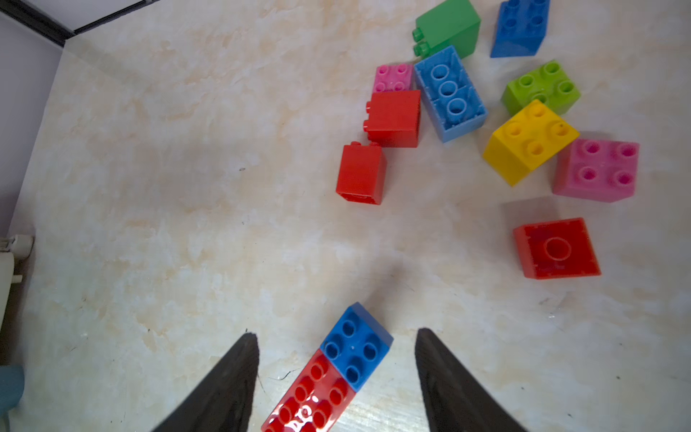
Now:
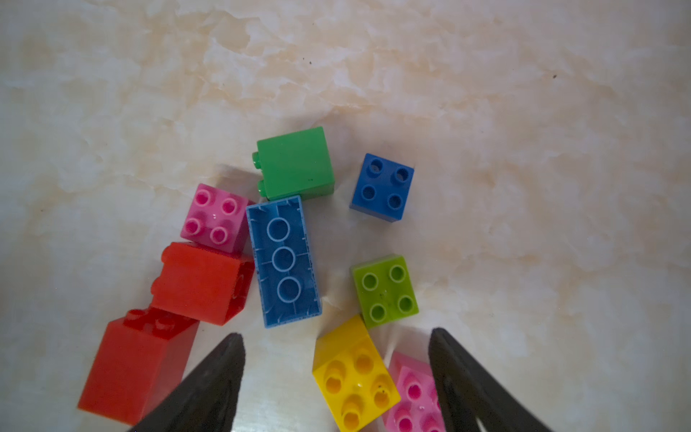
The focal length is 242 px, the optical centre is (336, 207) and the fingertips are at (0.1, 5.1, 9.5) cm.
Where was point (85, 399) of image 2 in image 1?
[339, 186]
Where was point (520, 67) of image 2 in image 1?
out of view
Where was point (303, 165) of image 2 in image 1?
[453, 19]
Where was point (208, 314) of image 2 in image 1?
[404, 125]
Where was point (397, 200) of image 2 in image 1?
[539, 18]
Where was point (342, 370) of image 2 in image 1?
[518, 123]
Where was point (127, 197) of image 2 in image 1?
[327, 102]
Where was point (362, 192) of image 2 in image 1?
[505, 24]
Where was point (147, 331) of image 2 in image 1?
[367, 144]
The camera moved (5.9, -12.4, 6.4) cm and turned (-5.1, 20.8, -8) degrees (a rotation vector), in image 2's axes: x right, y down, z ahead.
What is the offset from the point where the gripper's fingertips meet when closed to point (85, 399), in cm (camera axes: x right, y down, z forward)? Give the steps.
In image 1: (339, 186)
Lens distortion: small
With the camera's turn undone = (339, 186) rotated by (5.1, -20.8, 8) degrees = (252, 156)
Parallax in y = 156 - 399 = -243 px
Pixels from centre = 156 - 207 = -51 px
Depth = (focal length * move down - pixels from centre * move ahead) / parallax = (242 * (-12.4) - (-51) * 6.4) / (-243) = (-3000.8 - (-326.4)) / (-243) = -2674.4 / (-243) = 11.0 cm
Right of the camera ≈ -11.4 cm
Down from the camera ≈ 8.2 cm
Offset = (right, down, depth) - fingertips = (-11.4, 8.2, 11.0) - (0.1, 5.1, 9.5) = (-11.5, 3.1, 1.5) cm
If I closed now, would that point be between the fingertips? no
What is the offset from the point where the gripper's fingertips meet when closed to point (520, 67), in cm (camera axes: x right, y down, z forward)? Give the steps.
In image 1: out of view, so can't triangulate
Depth by eye ≈ 18.5 cm
Right of the camera ≈ 14.2 cm
Down from the camera ≈ -10.0 cm
Offset = (right, down, depth) - fingertips = (14.2, -10.0, 18.5) - (0.1, 5.1, 9.5) = (14.1, -15.1, 9.0) cm
If I closed now, would that point be between the fingertips? no
